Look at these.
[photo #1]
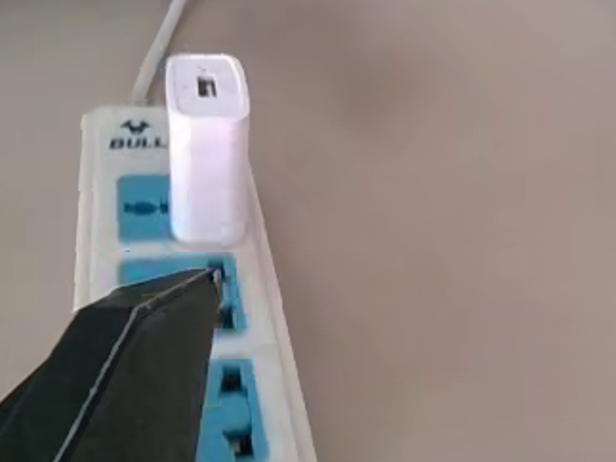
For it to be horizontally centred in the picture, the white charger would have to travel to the right.
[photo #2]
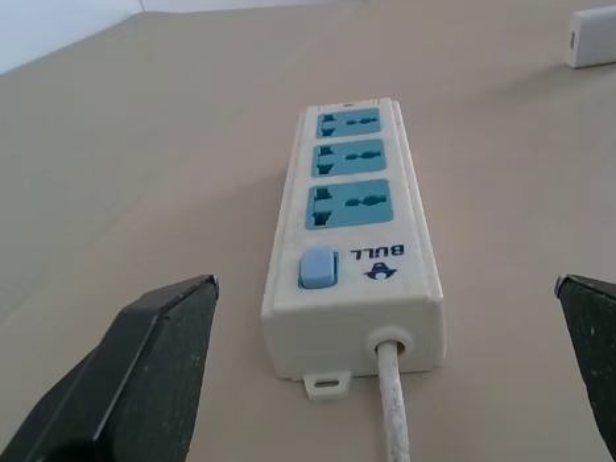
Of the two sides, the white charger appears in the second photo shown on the right.
